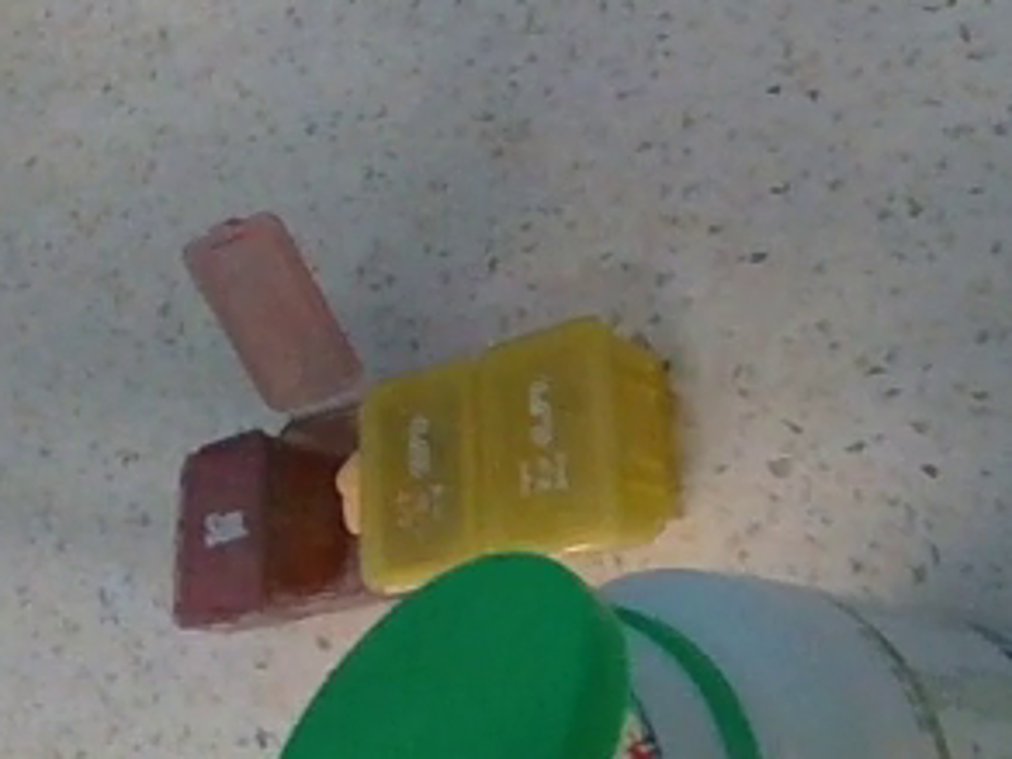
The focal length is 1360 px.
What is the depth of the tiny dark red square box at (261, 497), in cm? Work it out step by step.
Real size: about 4.0 cm
Edge pixels: (257, 429), (269, 623)
Apparent size = sqrt((269 - 257)^2 + (623 - 429)^2) = 194 px
Depth = focal length * real size / apparent size = 1360 * 4.0 / 194 = 28.0 cm
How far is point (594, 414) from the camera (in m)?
0.23
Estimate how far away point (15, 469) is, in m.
0.38
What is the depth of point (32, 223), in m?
0.40
